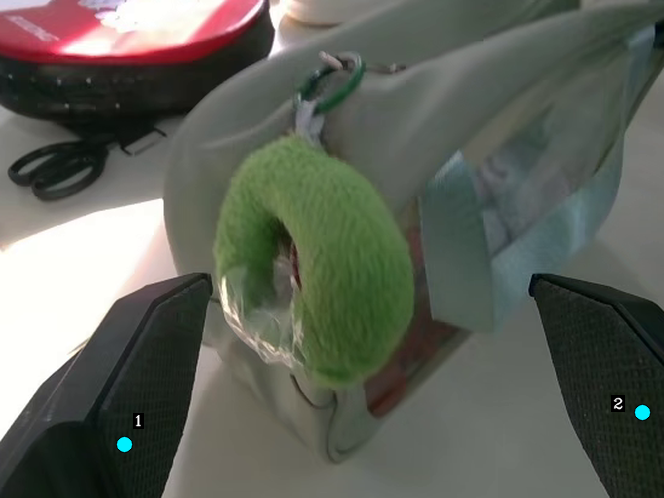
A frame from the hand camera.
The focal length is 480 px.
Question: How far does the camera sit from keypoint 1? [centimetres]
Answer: 6 cm

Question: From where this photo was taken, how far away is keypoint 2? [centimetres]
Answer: 7 cm

